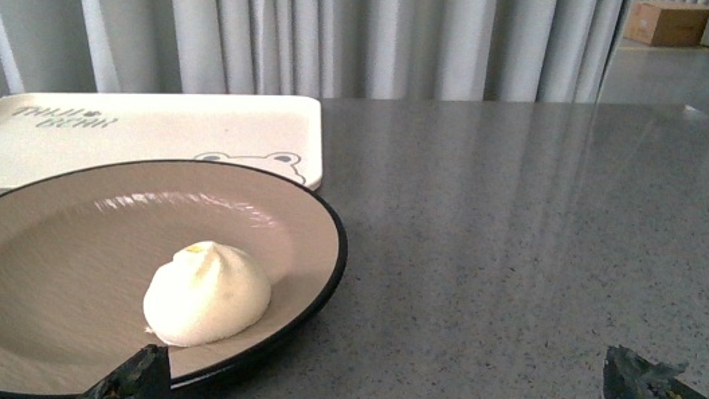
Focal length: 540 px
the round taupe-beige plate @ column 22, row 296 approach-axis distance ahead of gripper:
155 millimeters
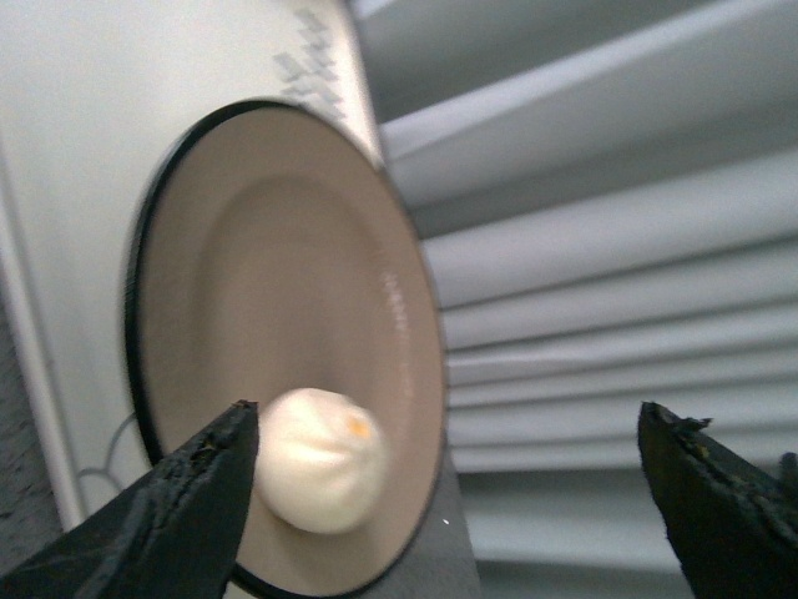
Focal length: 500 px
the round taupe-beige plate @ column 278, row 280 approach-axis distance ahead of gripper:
153 millimeters
